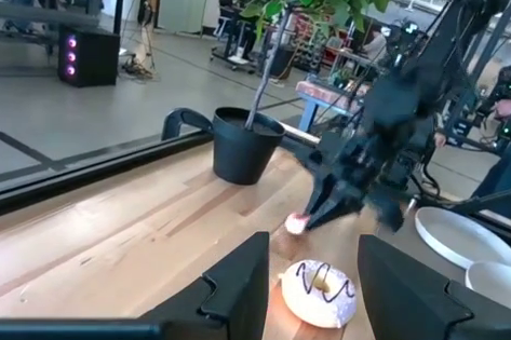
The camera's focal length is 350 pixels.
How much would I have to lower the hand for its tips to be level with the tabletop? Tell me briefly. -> The tips are 20.8 centimeters up.
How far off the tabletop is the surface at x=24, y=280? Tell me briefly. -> Its height is 0.0 centimeters.
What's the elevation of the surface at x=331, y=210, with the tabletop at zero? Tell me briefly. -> It's 6.3 centimeters up.
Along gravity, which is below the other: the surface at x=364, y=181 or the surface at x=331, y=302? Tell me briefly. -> The surface at x=331, y=302 is lower.
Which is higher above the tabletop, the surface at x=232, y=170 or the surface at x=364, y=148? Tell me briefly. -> It's the surface at x=364, y=148.
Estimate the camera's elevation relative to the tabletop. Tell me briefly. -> The camera is at 26.6 centimeters.
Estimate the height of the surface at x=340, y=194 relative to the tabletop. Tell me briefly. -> Its height is 9.3 centimeters.
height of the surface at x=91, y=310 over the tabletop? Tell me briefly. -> Its height is 0.0 centimeters.
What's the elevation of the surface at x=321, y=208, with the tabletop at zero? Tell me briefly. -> It's 5.9 centimeters up.
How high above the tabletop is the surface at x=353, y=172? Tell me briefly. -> Its height is 12.9 centimeters.
